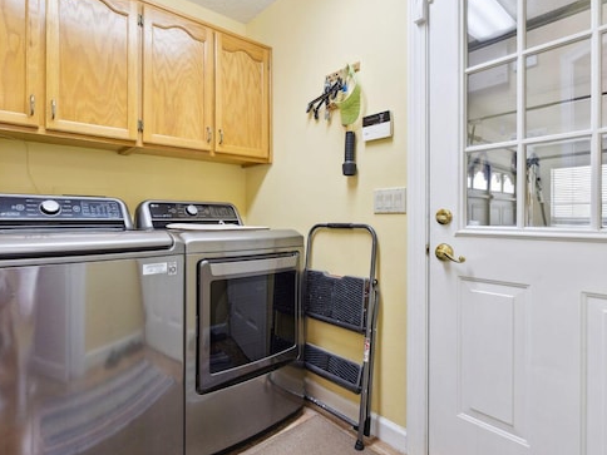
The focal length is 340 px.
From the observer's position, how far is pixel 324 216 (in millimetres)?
1952

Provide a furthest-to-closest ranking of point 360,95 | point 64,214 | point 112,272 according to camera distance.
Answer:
1. point 360,95
2. point 64,214
3. point 112,272

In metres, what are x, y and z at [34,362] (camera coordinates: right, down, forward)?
(-0.86, 0.43, 0.98)

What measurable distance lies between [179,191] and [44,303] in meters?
1.28

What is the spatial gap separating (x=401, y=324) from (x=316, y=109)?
4.07 ft

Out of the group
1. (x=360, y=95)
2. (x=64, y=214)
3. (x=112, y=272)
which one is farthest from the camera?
(x=360, y=95)

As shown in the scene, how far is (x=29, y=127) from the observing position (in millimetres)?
1359

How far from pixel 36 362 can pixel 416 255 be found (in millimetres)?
1490

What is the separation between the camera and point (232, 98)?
2.05 m

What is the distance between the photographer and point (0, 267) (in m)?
0.92

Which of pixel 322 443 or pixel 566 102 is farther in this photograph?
pixel 322 443

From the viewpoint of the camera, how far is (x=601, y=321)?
1181 millimetres

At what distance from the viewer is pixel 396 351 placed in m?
1.65

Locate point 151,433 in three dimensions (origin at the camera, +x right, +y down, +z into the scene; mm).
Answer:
(-589, 788, 1242)

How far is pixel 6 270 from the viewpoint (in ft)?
3.04

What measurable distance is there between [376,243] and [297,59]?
1.26 meters

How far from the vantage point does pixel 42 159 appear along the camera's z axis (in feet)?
5.35

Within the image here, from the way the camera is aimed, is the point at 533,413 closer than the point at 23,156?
Yes

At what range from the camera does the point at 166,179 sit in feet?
6.92

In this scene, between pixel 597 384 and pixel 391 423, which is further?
pixel 391 423

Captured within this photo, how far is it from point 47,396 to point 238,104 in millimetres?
1766

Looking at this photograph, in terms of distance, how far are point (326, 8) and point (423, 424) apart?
7.12 feet

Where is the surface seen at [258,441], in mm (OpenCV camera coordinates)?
(-224, 1031, 1621)
